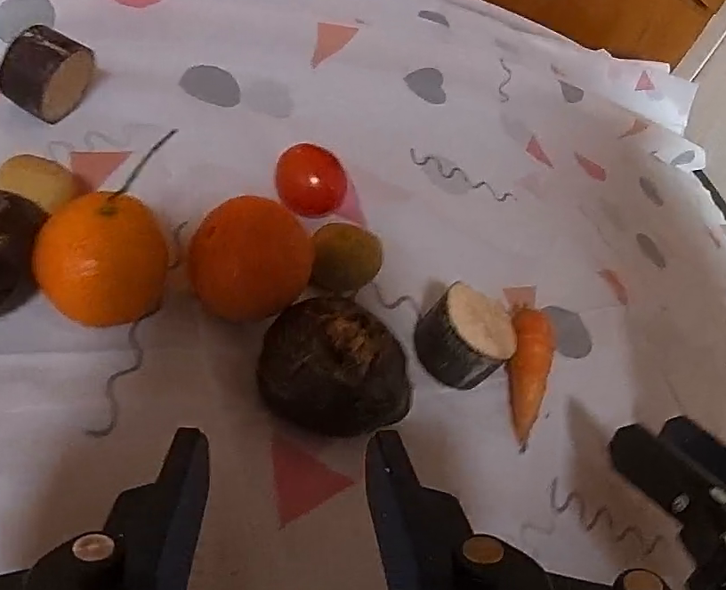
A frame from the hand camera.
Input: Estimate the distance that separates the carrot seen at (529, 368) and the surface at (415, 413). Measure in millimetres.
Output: 53
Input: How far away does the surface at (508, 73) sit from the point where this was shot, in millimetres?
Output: 343
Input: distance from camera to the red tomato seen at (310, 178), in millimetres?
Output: 205
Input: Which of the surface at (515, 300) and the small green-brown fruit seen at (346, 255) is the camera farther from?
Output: surface at (515, 300)
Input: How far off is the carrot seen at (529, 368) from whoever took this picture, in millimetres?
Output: 204
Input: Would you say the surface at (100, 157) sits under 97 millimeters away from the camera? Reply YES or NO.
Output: NO
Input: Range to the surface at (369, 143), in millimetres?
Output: 269
